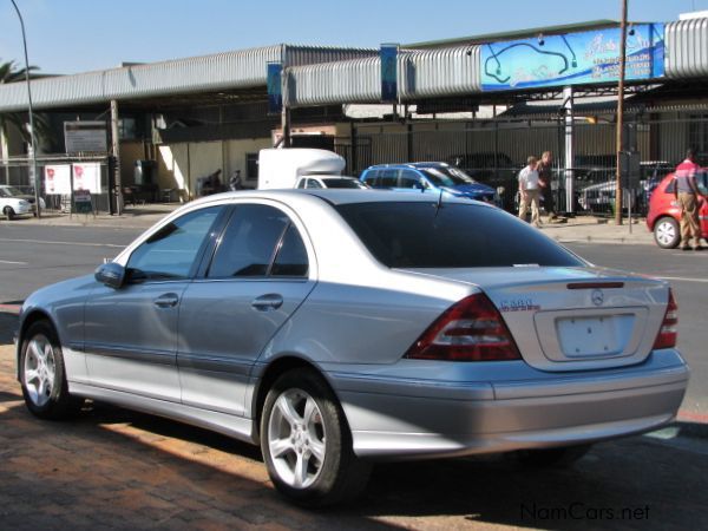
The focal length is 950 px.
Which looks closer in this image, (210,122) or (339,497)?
(339,497)

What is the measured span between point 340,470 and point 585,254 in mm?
15727

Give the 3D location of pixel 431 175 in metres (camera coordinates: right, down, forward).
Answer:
(2.25, -2.63, 27.62)

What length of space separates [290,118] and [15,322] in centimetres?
3200

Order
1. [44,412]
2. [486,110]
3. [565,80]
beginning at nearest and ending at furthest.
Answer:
[44,412]
[565,80]
[486,110]

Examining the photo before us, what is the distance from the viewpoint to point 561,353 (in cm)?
422

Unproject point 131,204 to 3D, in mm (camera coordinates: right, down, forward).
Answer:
(-11676, -3190, 49844)

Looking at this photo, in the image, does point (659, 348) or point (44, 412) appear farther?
point (44, 412)

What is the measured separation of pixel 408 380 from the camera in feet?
13.5

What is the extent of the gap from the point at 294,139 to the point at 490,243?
1281 inches

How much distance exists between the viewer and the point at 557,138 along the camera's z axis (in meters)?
30.0

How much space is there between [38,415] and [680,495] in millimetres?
4153

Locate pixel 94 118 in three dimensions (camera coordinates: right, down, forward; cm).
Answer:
(-1552, -880, 5691)

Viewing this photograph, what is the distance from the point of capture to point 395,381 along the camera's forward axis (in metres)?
4.14

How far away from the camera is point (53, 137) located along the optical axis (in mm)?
58000

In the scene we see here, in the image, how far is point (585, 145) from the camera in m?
29.8

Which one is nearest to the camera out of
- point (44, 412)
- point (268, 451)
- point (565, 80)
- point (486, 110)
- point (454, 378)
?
point (454, 378)

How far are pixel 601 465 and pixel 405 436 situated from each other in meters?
1.84

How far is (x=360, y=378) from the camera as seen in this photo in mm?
4254

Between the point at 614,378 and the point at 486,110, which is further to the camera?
the point at 486,110

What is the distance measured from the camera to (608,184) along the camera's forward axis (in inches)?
1097

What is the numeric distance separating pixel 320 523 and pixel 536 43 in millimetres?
26657

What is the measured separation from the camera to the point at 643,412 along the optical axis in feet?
14.4
